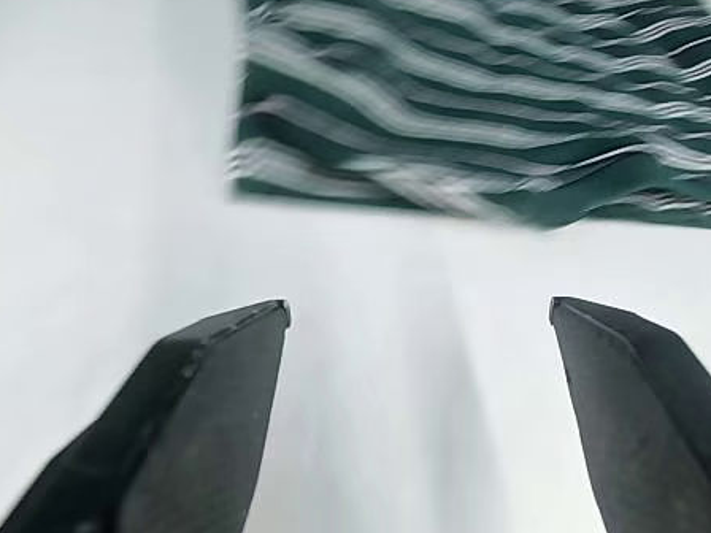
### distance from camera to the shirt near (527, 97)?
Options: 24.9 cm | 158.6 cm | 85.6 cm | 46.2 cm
24.9 cm

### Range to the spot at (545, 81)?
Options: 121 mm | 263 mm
263 mm

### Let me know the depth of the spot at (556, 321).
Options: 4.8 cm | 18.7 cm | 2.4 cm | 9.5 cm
9.5 cm

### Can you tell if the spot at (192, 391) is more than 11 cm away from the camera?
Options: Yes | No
No

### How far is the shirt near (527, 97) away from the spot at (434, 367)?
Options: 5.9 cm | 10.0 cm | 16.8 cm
16.8 cm

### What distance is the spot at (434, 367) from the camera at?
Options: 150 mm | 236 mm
150 mm

